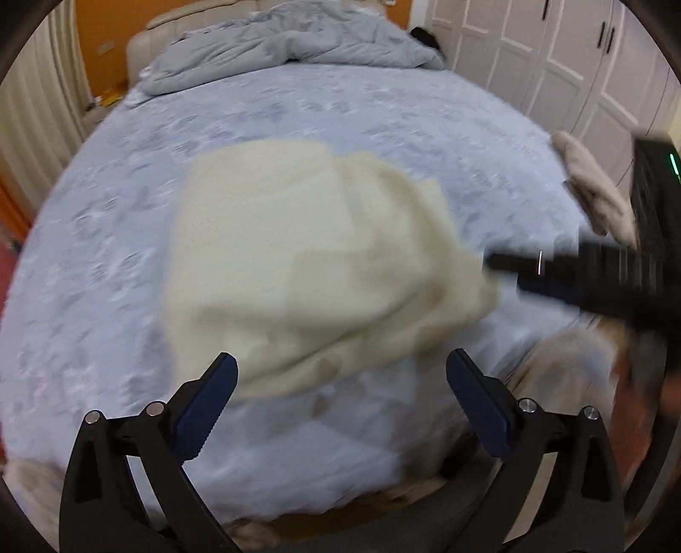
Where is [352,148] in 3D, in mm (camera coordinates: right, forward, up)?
(21, 386, 206)

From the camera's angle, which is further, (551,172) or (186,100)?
(186,100)

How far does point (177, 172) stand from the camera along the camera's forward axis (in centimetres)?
34.4

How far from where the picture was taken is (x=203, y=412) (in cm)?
7.3

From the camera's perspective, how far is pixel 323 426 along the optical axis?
0.592 ft

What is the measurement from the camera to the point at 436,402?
193mm

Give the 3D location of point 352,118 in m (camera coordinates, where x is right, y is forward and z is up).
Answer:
(0.025, 0.460, 0.321)

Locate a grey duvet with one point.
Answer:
(289, 46)

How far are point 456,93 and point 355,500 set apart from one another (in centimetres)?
109.7

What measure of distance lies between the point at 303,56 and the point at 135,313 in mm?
1081

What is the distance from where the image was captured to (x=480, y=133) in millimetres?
501

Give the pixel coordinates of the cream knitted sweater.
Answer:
[306,263]

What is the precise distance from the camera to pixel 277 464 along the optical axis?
0.161 m

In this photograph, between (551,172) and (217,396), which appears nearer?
(217,396)

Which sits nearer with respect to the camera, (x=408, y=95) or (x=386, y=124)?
(x=386, y=124)

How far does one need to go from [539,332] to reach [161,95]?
128.3cm

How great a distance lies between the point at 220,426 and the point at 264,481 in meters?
0.058

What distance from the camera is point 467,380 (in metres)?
0.087

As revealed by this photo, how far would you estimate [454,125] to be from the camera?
502 mm
